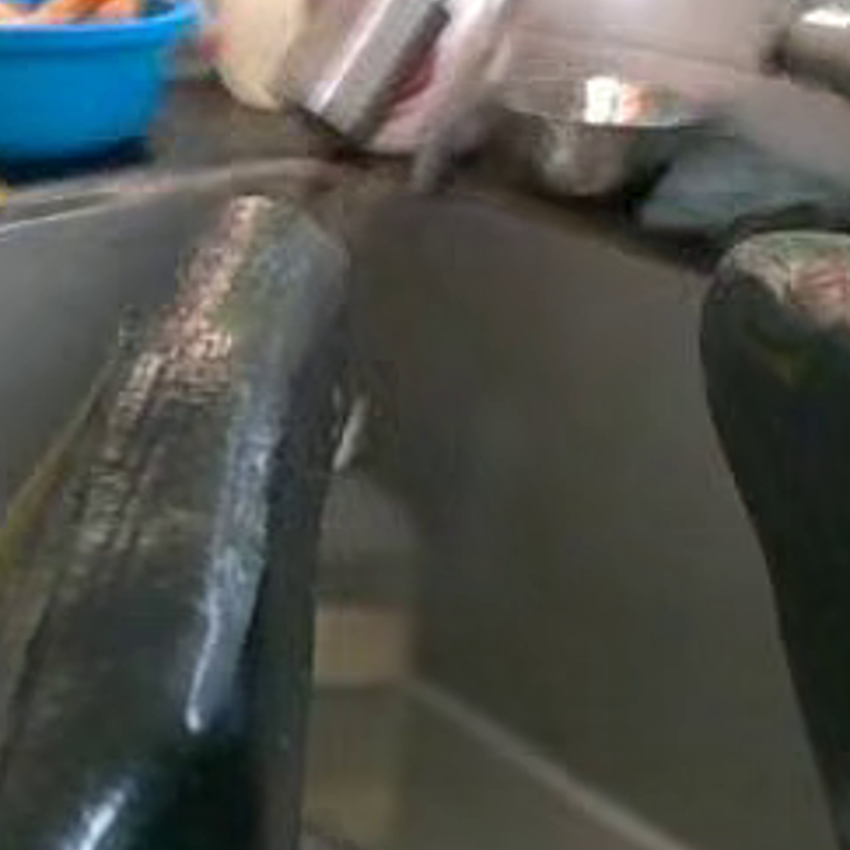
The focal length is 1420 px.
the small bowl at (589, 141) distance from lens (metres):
0.539
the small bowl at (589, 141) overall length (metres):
0.071
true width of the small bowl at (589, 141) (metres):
0.049
